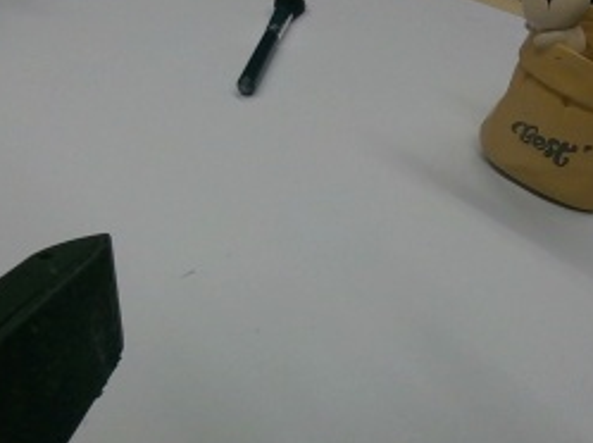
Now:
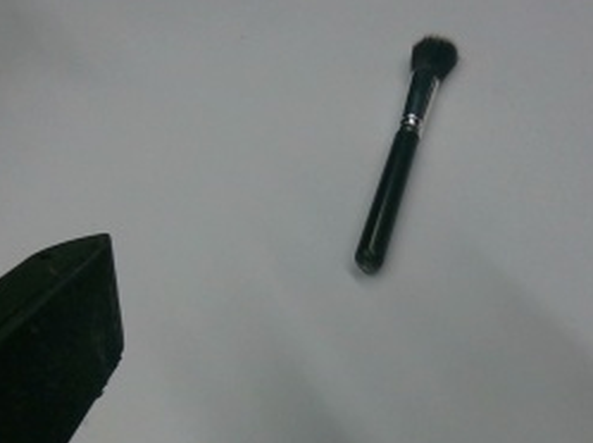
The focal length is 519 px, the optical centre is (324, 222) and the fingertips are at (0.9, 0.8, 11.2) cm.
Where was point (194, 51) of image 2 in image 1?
[119, 2]
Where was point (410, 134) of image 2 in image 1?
[272, 33]
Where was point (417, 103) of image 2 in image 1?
[277, 22]
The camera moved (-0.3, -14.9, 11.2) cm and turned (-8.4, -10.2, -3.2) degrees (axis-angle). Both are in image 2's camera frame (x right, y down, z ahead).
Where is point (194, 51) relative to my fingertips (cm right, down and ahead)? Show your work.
Match in image 1: (119, 2)
Lens distortion: small
Corrected for the turn = (119, 2) rotated by (8.4, 10.2, 3.2) degrees = (223, -89)
Parallax in y = -89 - 51 = -140 px
Pixels from centre = -89 - 222 = -311 px
Depth = (focal length · move down - pixels from centre · move ahead) / parallax = (519 · (-14.9) - (-311) · 11.2) / (-140) = (-7733.1 - (-3483.2)) / (-140) = -4249.9 / (-140) = 30.4 cm
Right of the camera = (x - centre x) · depth / focal length = (194 - 324) · 30.4 / 519 = -7.6 cm
Down from the camera = (y - centre y) · depth / focal length = (51 - 222) · 30.4 / 519 = -10.0 cm
Offset = (right, down, depth) - fingertips = (-7.6, -10.0, 30.4) - (0.9, 0.8, 11.2) = (-8.5, -10.8, 19.2) cm
Between the fingers? no
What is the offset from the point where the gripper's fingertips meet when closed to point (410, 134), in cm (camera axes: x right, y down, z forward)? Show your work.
Match in image 1: (272, 33)
Lens distortion: small
Corrected for the turn = (272, 33) rotated by (8.4, 10.2, 3.2) degrees = (378, -59)
Parallax in y = -59 - 134 = -193 px
Pixels from centre = -59 - 222 = -281 px
Depth = (focal length · move down - pixels from centre · move ahead) / parallax = (519 · (-14.9) - (-281) · 11.2) / (-193) = (-7733.1 - (-3147.2)) / (-193) = -4585.9 / (-193) = 23.8 cm
Right of the camera = (x - centre x) · depth / focal length = (410 - 324) · 23.8 / 519 = 3.9 cm
Down from the camera = (y - centre y) · depth / focal length = (134 - 222) · 23.8 / 519 = -4.0 cm
Offset = (right, down, depth) - fingertips = (3.9, -4.0, 23.8) - (0.9, 0.8, 11.2) = (3.0, -4.8, 12.6) cm
Between the fingers? no
